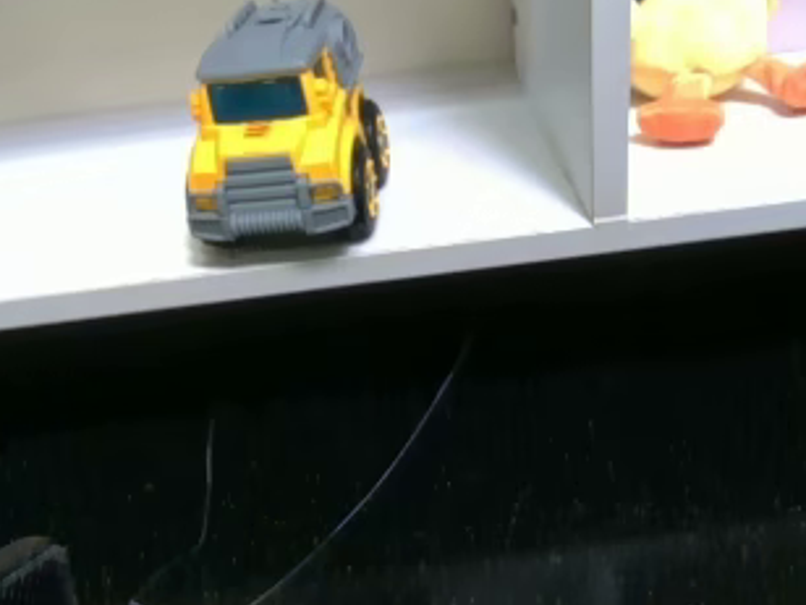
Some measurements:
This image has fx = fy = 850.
1. which is nearer, the yellow truck or the yellow plush duck located at (x=705, y=1)
the yellow truck
2. For the log: distance between the yellow truck located at (x=286, y=174) and the yellow plush duck located at (x=705, y=1)? Round it. Don't use digits.
seven inches
3. What's the grasp width for the yellow truck? Round it. Don't use digits.
three inches
